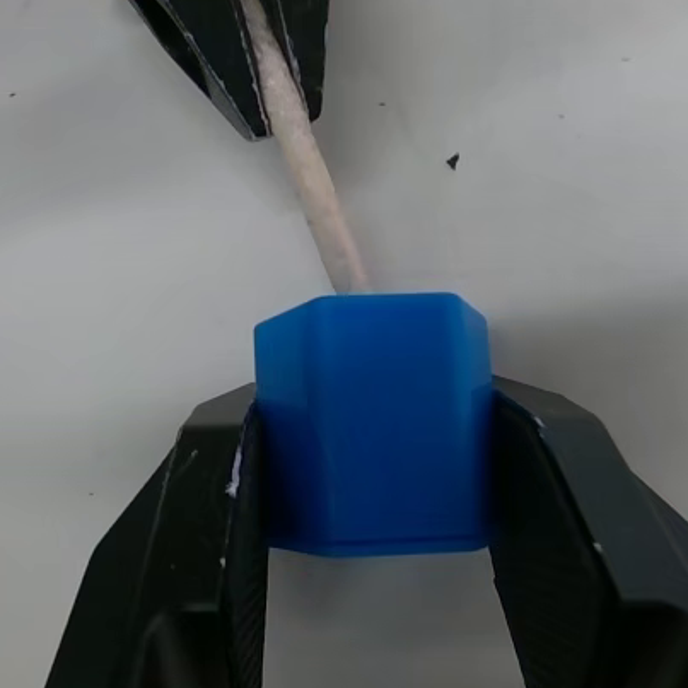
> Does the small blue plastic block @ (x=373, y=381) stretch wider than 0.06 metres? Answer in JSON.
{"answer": false}
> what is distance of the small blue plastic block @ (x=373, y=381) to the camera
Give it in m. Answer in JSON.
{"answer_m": 0.078}
